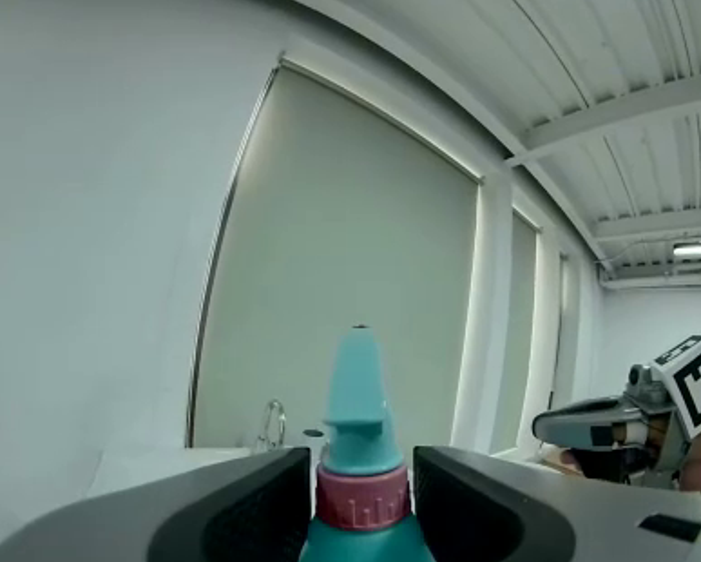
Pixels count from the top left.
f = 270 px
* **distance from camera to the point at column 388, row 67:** 1.3 metres.
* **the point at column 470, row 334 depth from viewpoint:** 1.6 metres.
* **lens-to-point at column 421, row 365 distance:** 1.4 metres.
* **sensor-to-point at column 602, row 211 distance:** 2.2 metres.
